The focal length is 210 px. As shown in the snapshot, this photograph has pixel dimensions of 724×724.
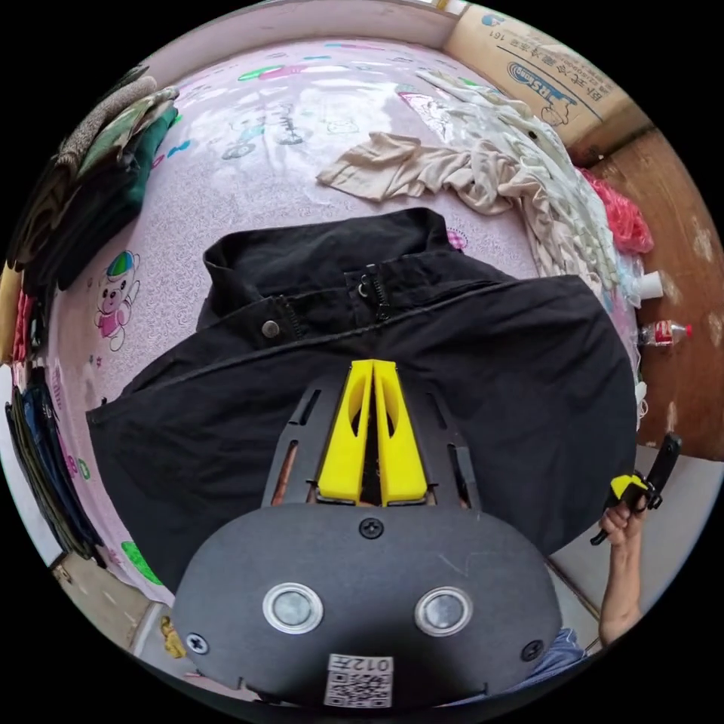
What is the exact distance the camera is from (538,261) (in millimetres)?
209

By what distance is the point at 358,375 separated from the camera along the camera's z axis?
0.108 meters

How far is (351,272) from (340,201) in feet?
0.305

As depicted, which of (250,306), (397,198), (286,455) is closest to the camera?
(286,455)

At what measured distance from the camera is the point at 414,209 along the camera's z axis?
7.18 inches

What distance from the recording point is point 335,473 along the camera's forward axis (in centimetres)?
6.6

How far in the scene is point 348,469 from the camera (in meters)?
0.068

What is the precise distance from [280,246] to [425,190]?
18.0cm

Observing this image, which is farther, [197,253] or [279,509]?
[197,253]

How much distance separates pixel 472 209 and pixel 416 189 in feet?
0.256

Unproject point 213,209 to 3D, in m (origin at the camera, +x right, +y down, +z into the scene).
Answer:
(-0.171, -0.176, 0.158)

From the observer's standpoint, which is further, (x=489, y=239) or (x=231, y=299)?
(x=489, y=239)

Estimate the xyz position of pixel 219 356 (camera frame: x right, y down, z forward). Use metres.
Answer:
(-0.110, -0.008, 0.136)

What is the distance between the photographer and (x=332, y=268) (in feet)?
0.555

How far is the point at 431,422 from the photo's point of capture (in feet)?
0.273

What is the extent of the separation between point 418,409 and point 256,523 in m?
0.074

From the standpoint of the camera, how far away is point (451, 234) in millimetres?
198

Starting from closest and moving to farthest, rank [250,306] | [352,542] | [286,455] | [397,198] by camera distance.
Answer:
[352,542], [286,455], [250,306], [397,198]

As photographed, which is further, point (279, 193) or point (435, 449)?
point (279, 193)

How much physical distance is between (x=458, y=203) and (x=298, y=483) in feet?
1.015

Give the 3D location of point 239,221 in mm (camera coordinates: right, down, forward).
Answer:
(-131, -151, 165)

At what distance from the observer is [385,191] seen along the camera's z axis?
180 millimetres

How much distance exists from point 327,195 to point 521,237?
0.854 ft
